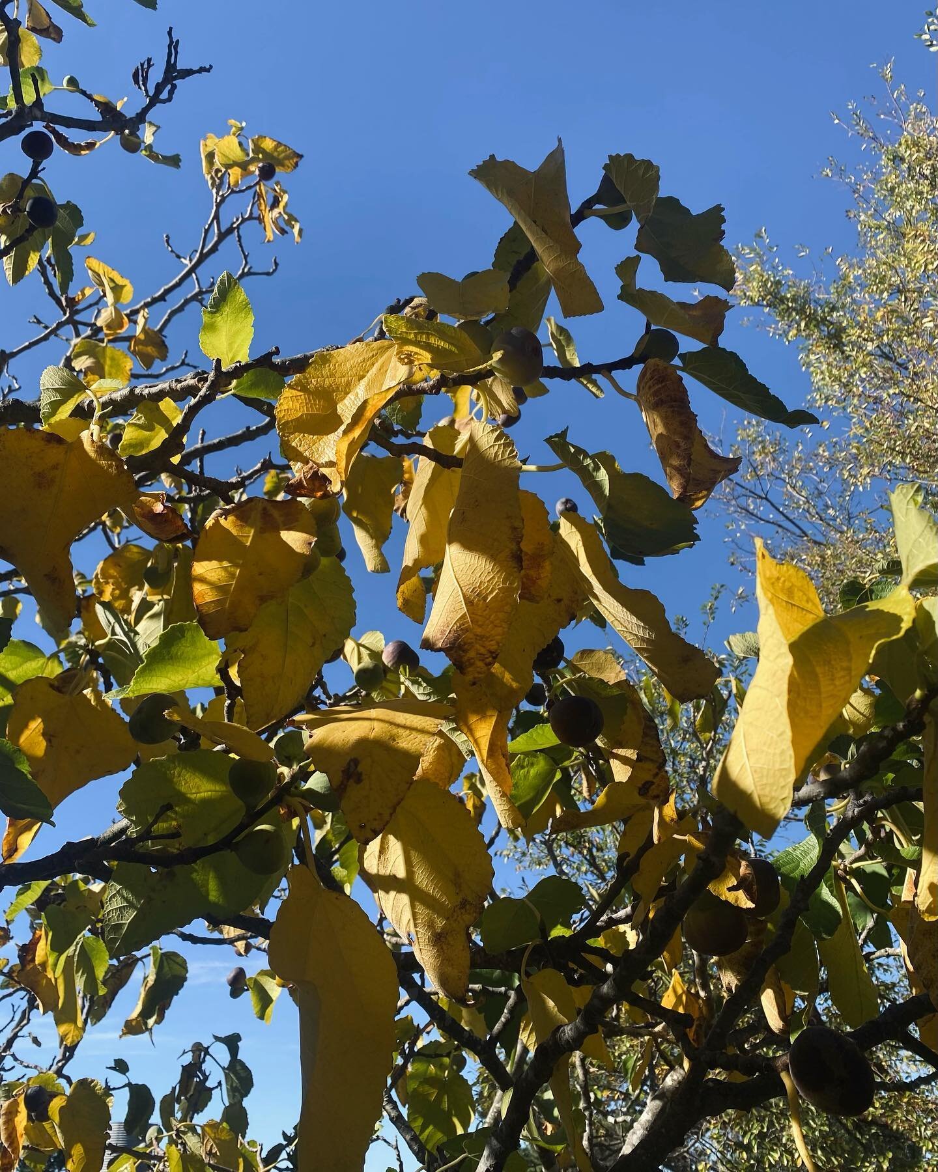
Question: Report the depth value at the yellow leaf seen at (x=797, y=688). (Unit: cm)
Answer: 44.4

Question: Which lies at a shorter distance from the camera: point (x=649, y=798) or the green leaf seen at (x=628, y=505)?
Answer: green leaf seen at (x=628, y=505)

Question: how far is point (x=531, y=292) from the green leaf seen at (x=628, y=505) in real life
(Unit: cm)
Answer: 16.9

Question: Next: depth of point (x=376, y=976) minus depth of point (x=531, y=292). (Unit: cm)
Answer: -16.1

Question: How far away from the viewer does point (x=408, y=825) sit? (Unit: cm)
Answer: 65.4

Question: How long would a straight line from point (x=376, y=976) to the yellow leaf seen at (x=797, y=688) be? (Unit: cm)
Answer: 28.2

